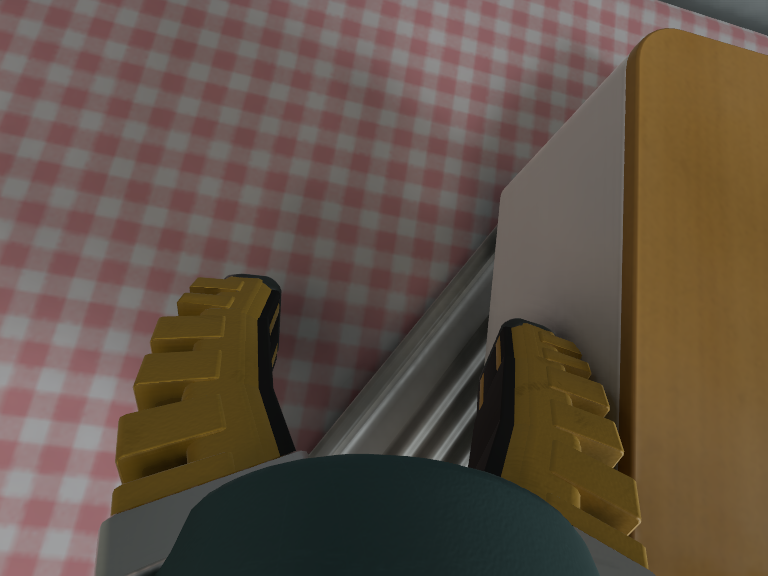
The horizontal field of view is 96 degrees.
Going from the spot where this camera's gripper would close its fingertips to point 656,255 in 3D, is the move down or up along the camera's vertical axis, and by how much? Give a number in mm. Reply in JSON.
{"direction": "up", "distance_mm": 29}

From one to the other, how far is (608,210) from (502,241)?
0.08 metres

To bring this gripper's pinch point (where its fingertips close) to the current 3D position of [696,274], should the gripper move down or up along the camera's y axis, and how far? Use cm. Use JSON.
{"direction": "up", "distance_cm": 2.4}

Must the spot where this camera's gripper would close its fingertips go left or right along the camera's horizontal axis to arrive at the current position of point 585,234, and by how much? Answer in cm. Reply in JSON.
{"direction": "right", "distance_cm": 6.6}

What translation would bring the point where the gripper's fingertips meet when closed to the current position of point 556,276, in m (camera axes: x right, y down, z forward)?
(0.062, -0.024, 0.009)

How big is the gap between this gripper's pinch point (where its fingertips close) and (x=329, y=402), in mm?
115

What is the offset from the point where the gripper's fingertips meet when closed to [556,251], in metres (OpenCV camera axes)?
(0.064, -0.034, 0.012)

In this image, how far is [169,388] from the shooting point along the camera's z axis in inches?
2.68

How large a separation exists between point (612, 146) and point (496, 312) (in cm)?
8.8

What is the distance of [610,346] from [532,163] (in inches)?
3.98

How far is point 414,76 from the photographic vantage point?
0.26 metres

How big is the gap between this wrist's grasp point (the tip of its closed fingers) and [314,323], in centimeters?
11.4

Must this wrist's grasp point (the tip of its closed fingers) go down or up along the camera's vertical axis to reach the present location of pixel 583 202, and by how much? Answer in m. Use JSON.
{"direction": "up", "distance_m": 0.049}

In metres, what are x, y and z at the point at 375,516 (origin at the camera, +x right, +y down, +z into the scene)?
(-0.001, 0.024, 0.037)

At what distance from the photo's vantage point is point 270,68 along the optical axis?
0.807 ft

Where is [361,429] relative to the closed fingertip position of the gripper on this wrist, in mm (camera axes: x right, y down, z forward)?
(-14, 66, 94)

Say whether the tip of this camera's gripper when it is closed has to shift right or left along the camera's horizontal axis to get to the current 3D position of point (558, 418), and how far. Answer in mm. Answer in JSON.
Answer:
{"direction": "right", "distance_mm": 39}

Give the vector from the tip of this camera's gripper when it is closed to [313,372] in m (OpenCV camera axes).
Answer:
(-0.044, 0.032, 0.099)

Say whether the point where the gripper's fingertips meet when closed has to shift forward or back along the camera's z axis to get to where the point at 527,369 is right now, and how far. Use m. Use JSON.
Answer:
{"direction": "back", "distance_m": 0.023}

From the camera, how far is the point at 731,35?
320 millimetres
